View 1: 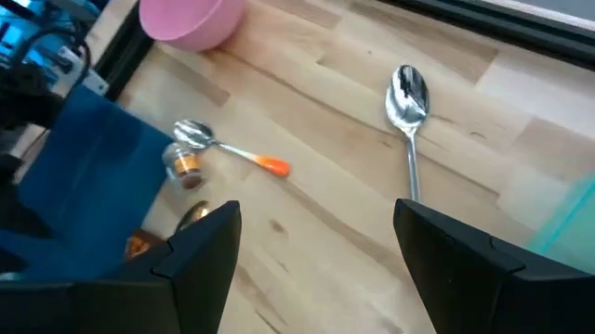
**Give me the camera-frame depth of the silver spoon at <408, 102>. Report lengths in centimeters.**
28.7

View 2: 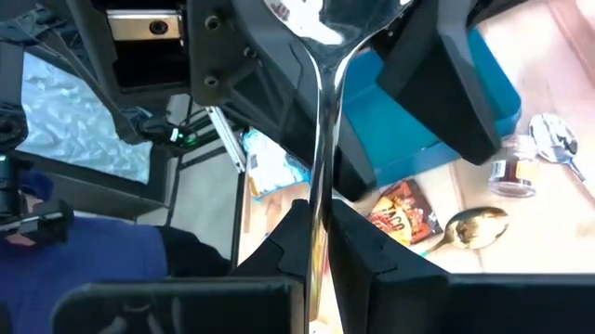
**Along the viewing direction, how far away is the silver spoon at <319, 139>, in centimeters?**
9.2

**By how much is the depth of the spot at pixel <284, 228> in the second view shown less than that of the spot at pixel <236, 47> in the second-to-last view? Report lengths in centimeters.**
33.3

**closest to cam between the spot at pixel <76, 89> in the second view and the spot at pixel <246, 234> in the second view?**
spot at pixel <246, 234> in the second view

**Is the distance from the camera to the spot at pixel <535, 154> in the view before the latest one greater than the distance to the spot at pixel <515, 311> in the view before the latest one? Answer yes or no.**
yes

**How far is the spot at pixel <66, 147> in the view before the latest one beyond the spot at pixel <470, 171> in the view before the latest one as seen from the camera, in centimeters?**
18.9

